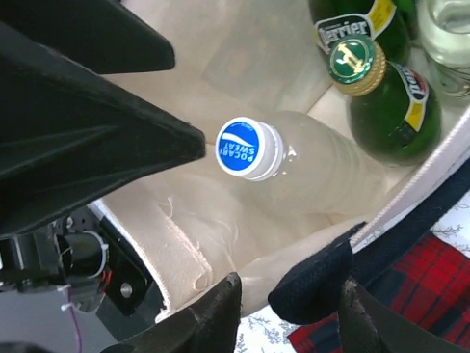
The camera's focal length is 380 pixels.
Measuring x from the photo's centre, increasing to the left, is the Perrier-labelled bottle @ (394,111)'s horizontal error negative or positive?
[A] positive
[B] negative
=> B
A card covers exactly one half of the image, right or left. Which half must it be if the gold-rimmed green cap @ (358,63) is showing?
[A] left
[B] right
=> A
